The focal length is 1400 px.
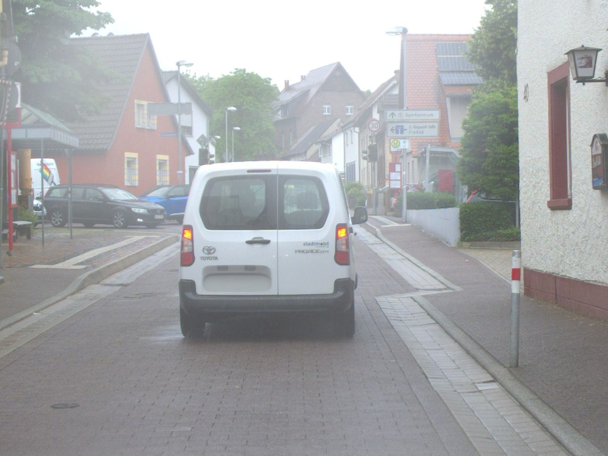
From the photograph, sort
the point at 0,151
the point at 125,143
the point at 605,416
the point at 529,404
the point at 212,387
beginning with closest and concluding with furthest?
the point at 605,416, the point at 529,404, the point at 212,387, the point at 0,151, the point at 125,143

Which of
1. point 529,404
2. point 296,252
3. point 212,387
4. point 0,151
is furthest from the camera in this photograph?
point 0,151

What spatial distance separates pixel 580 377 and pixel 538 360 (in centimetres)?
87

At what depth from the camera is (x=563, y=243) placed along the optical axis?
650 inches

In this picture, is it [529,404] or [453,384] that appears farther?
[453,384]

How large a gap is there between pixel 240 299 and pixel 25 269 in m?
9.97

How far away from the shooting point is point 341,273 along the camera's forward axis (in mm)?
13518

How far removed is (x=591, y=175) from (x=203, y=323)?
4.42 metres

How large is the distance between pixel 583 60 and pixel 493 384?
5.48 meters

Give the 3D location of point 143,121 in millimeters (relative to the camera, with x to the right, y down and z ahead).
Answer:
(-6902, -4550, 60332)

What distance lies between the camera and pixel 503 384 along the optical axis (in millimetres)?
10917

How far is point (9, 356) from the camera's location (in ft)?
43.8

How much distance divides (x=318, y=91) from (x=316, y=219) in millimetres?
1223

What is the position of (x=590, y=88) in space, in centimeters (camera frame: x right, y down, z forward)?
(299, -144, 1465)

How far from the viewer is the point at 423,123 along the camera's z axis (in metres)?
44.9

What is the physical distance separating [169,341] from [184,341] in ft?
1.72

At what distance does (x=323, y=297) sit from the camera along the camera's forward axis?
44.3 feet

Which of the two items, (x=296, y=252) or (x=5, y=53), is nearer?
(x=296, y=252)

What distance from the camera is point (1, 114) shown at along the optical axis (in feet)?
66.5

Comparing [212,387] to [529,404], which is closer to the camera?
[529,404]

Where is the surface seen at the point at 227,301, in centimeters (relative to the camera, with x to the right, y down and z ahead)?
(-74, 70, 1351)

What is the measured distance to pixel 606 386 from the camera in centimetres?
1021

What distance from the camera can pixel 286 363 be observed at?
1237cm
